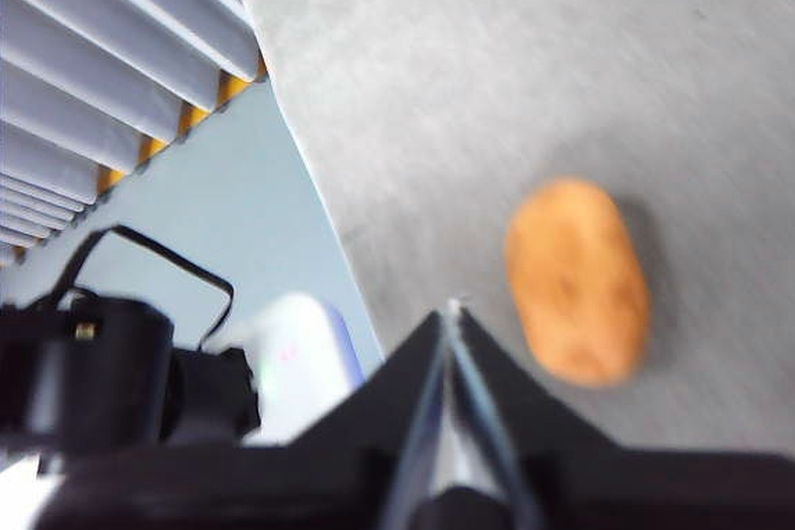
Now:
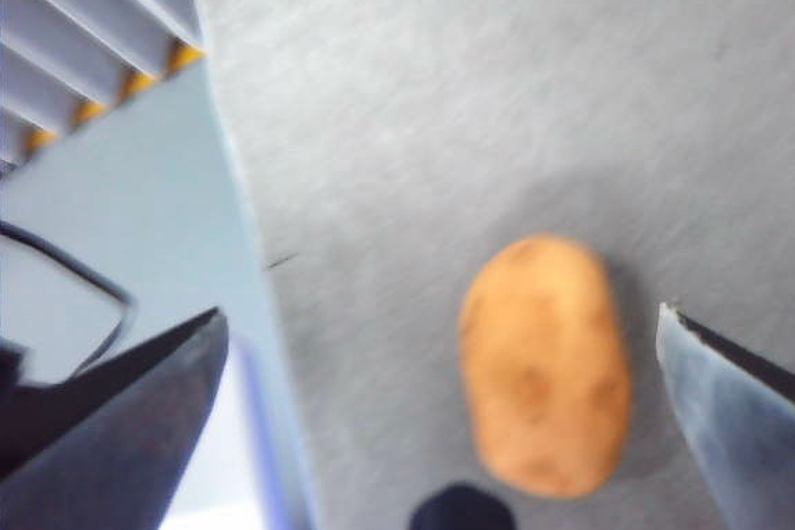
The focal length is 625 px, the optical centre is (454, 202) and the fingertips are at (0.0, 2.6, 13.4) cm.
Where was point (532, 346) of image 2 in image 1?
[561, 261]
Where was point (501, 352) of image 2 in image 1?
[537, 270]
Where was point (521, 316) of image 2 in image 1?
[550, 240]
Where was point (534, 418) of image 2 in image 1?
[569, 318]
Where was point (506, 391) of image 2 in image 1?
[546, 301]
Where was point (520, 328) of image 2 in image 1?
[550, 249]
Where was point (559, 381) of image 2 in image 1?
[586, 286]
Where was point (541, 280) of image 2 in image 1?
[563, 211]
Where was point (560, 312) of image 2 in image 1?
[581, 233]
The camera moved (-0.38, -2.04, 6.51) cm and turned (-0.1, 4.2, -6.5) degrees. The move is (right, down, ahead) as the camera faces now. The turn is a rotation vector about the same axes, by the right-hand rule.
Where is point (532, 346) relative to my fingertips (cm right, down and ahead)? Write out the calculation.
Match in image 1: (561, 261)
Lens distortion: small
Without the rotation = (561, 261) rotated by (0.1, -4.2, 6.5) degrees = (507, 268)
Shift in y = 268 - 346 = -78 px
Pixels from centre = 268 - 202 = 66 px
Depth = (focal length × move down - pixels from centre × move ahead) / shift = (625 × (-2.04) - 66 × 6.51) / (-78) = (-1275 - 429.66) / (-78) = -1704.66 / (-78) = 21.9 cm
Right of the camera = (x - centre x) × depth / focal length = (532 - 454) × 21.9 / 625 = 2.7 cm
Down from the camera = (y - centre y) × depth / focal length = (346 - 202) × 21.9 / 625 = 5.0 cm
From the fingertips = (right, down, depth) - fingertips = (2.7, 5.0, 21.9) - (0.0, 2.6, 13.4) = (2.7, 2.4, 8.5) cm
Between the fingers? no
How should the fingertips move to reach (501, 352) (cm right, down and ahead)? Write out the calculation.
Match in image 1: (537, 270)
Lens distortion: small
Without the rotation = (537, 270) rotated by (0.1, -4.2, 6.5) degrees = (483, 275)
Shift in y = 275 - 352 = -77 px
Pixels from centre = 275 - 202 = 73 px
Depth = (focal length × move down - pixels from centre × move ahead) / shift = (625 × (-2.04) - 73 × 6.51) / (-77) = (-1275 - 475.23) / (-77) = -1750.23 / (-77) = 22.7 cm
Right of the camera = (x - centre x) × depth / focal length = (501 - 454) × 22.7 / 625 = 1.7 cm
Down from the camera = (y - centre y) × depth / focal length = (352 - 202) × 22.7 / 625 = 5.4 cm
From the fingertips = (right, down, depth) - fingertips = (1.7, 5.4, 22.7) - (0.0, 2.6, 13.4) = (1.7, 2.8, 9.3) cm
Between the fingers? no
